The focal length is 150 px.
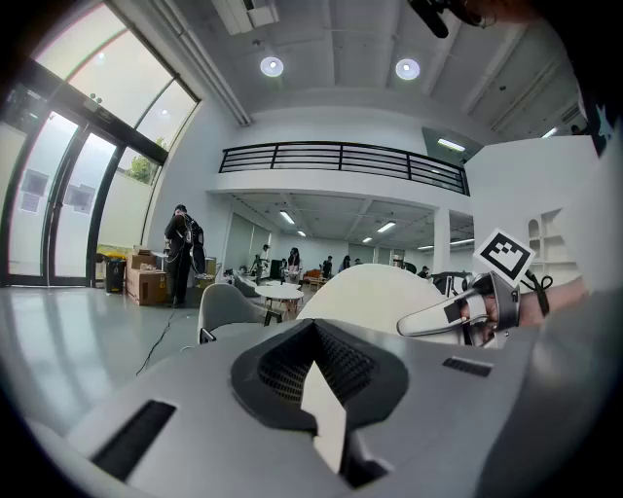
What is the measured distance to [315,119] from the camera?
3007 mm

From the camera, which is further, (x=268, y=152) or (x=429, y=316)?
(x=268, y=152)

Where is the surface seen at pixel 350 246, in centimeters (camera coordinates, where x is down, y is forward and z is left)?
(-8.8, 549.5, -151.5)

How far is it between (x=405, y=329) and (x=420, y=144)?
4.43m

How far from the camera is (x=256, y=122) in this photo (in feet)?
10.77

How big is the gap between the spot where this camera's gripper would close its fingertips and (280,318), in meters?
0.91

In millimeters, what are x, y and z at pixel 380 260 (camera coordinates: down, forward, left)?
(440, 5366, -2664)

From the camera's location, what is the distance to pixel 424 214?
334.0 centimetres

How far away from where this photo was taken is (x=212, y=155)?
2.92m

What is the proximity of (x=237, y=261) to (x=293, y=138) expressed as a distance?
416.7 centimetres

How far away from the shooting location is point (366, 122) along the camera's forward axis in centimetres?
281.5

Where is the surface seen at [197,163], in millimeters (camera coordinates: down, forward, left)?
(-1945, 2566, 2603)

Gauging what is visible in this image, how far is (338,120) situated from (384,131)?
1.18 meters

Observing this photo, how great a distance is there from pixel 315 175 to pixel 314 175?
0.02 metres

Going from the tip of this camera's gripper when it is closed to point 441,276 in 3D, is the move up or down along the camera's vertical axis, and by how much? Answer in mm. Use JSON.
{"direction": "down", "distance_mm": 367}

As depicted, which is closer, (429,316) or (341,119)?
(429,316)

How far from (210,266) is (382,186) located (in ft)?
13.18

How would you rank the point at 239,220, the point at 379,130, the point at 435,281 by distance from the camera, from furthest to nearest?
the point at 239,220, the point at 379,130, the point at 435,281

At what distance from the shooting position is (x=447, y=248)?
224.0 centimetres

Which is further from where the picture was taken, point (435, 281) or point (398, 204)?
point (398, 204)

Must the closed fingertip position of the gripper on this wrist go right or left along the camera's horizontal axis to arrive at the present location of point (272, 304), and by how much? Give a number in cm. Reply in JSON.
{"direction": "left", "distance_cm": 87.1}

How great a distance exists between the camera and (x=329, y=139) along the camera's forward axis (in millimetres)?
2920

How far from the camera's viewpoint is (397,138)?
269.9 cm

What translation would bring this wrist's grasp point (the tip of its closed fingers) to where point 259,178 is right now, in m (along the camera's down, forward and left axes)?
(-1.535, 2.701, 1.096)

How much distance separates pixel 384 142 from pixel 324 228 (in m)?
3.41

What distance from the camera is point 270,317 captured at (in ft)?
3.05

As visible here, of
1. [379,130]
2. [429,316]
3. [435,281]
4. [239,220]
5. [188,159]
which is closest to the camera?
[429,316]
